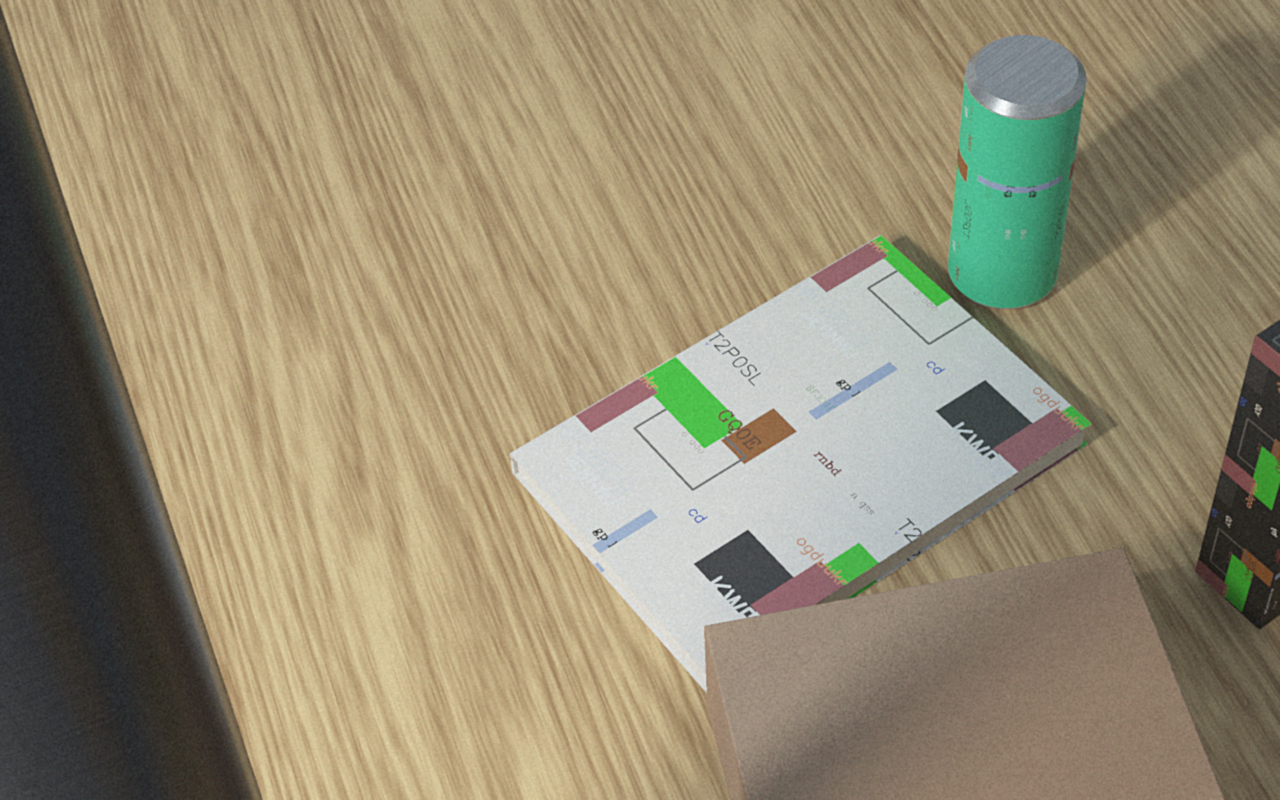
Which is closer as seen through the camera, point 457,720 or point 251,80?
point 457,720

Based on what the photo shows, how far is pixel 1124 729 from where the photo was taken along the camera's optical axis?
0.876 metres

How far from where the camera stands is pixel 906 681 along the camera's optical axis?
0.894 meters

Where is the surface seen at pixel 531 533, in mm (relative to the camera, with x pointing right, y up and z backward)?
(-49, -60, -1024)

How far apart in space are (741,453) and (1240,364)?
242 mm

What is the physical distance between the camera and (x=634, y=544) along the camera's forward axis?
99.9cm

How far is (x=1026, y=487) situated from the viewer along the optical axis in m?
1.028

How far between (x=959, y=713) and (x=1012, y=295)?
26.6cm

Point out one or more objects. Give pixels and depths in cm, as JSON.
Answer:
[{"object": "book", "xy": [798, 451], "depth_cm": 102.7}]

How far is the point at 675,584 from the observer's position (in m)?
0.985

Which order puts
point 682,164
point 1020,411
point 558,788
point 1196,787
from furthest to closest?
point 682,164, point 1020,411, point 558,788, point 1196,787

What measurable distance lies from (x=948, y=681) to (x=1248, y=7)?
0.501 meters

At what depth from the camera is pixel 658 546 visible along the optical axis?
39.27 inches

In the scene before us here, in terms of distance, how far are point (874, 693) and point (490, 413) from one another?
0.863ft

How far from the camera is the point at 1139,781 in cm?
86.2

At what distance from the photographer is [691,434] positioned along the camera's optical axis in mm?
1035

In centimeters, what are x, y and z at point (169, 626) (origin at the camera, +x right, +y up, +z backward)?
(-11.2, -5.4, -54.4)
